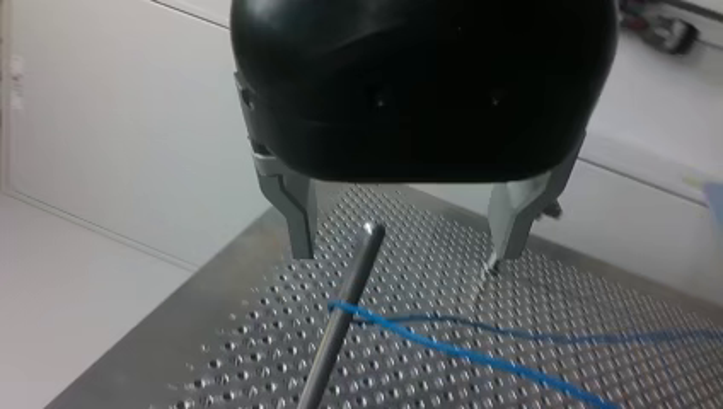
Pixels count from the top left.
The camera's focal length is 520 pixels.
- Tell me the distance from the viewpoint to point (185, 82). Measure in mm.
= 1241
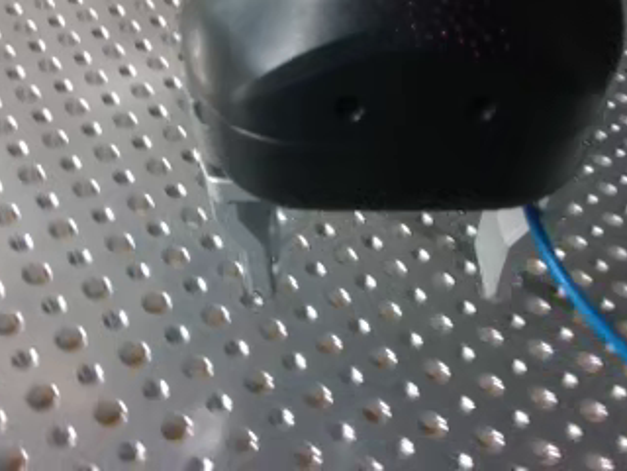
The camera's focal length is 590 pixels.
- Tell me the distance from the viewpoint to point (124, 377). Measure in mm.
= 186
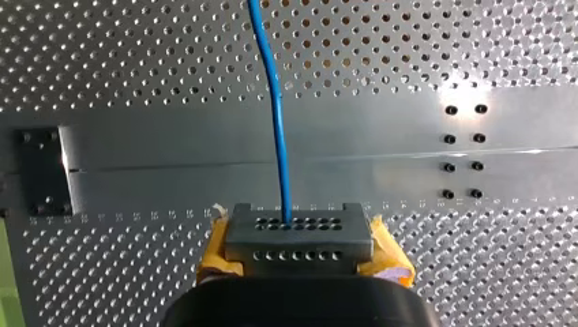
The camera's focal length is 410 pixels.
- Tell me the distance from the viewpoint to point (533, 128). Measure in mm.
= 431
